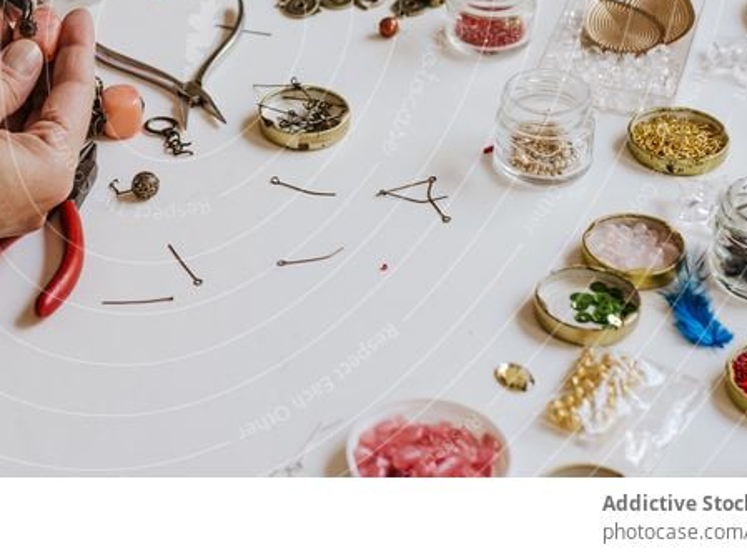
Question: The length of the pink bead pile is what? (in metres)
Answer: 0.06 meters

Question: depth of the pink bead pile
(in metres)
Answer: 0.96 meters

